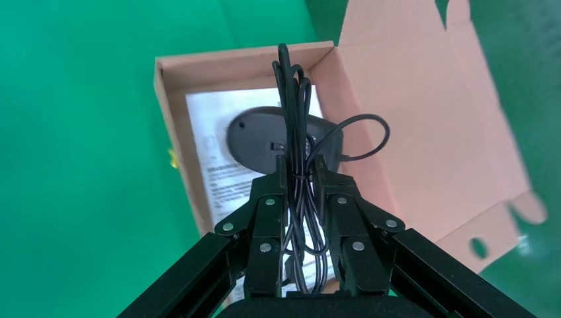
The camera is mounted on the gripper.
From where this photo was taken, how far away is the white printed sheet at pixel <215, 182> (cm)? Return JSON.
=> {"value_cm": 26.2}
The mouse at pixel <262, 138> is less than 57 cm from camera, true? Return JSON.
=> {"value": true}
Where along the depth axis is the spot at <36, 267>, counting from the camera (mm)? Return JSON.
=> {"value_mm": 198}
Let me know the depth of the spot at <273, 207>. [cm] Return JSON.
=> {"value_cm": 10.9}
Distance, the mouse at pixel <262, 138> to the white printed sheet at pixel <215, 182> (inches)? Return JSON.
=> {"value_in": 2.3}
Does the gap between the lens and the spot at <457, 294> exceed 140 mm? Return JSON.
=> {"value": false}
